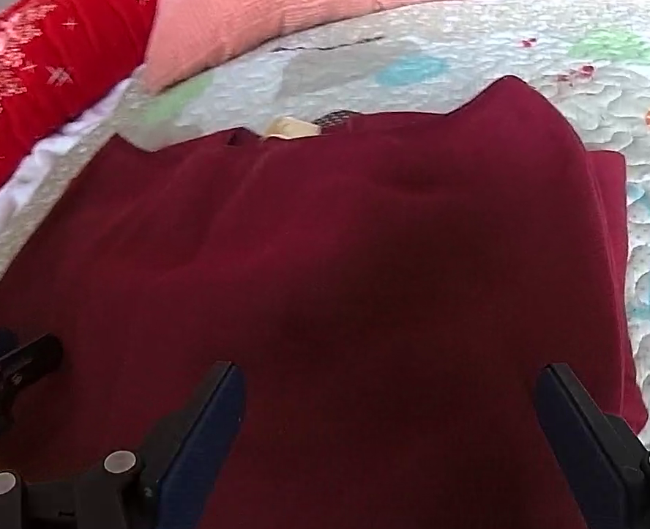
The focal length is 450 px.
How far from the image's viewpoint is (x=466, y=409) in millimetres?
134

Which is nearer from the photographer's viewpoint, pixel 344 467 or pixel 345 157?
pixel 344 467

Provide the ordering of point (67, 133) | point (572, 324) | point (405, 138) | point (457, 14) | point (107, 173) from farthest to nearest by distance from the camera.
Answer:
point (67, 133) > point (457, 14) > point (107, 173) > point (405, 138) > point (572, 324)

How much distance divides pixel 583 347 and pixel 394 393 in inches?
2.56

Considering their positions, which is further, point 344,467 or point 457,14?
point 457,14

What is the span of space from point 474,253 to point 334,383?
73mm

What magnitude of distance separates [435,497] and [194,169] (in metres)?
0.23

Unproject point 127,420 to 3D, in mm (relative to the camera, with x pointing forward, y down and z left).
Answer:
(170, 65, 84)

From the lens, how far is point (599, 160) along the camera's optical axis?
19.4cm

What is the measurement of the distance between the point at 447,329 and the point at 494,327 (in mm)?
16

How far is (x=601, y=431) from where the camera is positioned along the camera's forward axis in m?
0.07

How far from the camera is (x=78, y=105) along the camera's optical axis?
0.55m

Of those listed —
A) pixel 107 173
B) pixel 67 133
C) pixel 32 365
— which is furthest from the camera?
pixel 67 133

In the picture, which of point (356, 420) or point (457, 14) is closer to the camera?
point (356, 420)

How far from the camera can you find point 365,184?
217mm

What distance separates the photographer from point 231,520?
0.446ft

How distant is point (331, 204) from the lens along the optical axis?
0.21 metres

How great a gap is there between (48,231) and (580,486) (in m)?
0.34

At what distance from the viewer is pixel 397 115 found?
28.2cm

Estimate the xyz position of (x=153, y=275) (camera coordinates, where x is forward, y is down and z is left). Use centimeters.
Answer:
(21.7, 0.6, 8.7)

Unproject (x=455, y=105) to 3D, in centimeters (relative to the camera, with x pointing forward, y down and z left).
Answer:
(28.4, -10.8, -8.7)

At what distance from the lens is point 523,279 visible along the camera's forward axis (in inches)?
6.06

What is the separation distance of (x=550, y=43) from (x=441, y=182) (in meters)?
0.23
